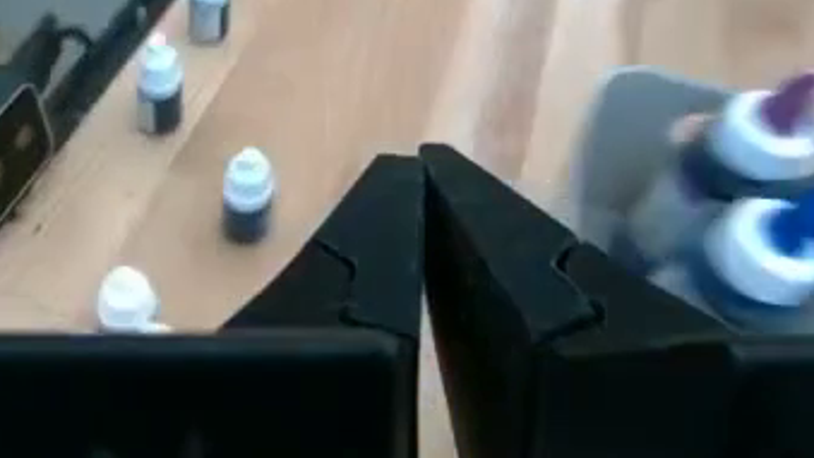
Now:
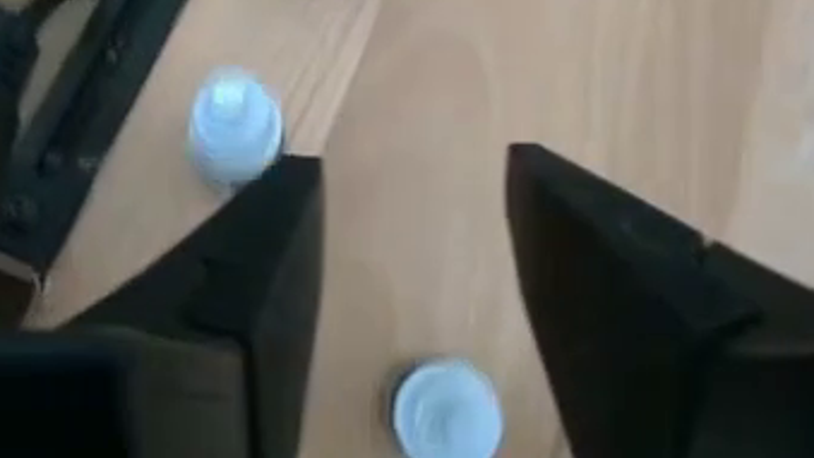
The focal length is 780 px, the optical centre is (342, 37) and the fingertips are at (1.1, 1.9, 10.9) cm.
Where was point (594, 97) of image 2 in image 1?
[351, 96]
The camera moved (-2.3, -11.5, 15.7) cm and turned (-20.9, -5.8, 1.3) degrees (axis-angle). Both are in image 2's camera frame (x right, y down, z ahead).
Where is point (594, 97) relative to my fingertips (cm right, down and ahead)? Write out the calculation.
Same point in image 1: (351, 96)
Lens distortion: small
Without the rotation = (351, 96) rotated by (20.9, 5.8, -1.3) degrees = (431, -197)
Disparity in y = -197 - 97 = -294 px
Pixels from centre = -197 - 37 = -234 px
Depth = (focal length × move down - pixels from centre × move ahead) / disparity = (780 × (-11.5) - (-234) × 15.7) / (-294) = (-8970 - (-3673.8)) / (-294) = -5296.2 / (-294) = 18.0 cm
Right of the camera = (x - centre x) × depth / focal length = (594 - 342) × 18.0 / 780 = 5.8 cm
Down from the camera = (y - centre y) × depth / focal length = (97 - 37) × 18.0 / 780 = 1.4 cm
From the fingertips = (right, down, depth) - fingertips = (5.8, 1.4, 18.0) - (1.1, 1.9, 10.9) = (4.7, -0.5, 7.1) cm
Would closing now pinch that exact spot? no
